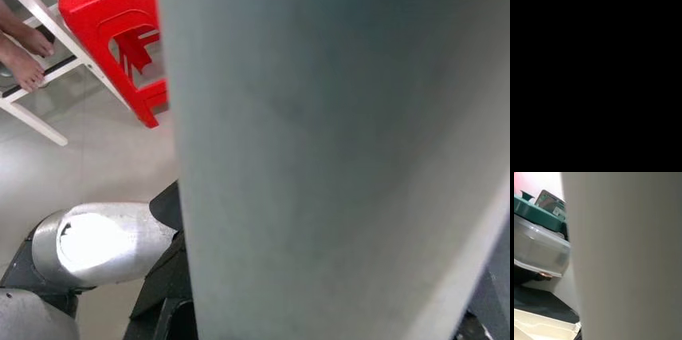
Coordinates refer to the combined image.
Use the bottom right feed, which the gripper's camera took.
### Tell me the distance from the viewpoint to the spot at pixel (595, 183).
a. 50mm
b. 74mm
a

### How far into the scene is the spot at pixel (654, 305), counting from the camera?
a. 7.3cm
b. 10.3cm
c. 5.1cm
c

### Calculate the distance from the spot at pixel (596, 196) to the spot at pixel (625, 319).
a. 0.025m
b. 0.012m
a

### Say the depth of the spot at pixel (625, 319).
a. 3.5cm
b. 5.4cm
b

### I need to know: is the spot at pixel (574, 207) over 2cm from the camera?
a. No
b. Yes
b

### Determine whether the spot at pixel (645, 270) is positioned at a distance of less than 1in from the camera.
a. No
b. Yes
a

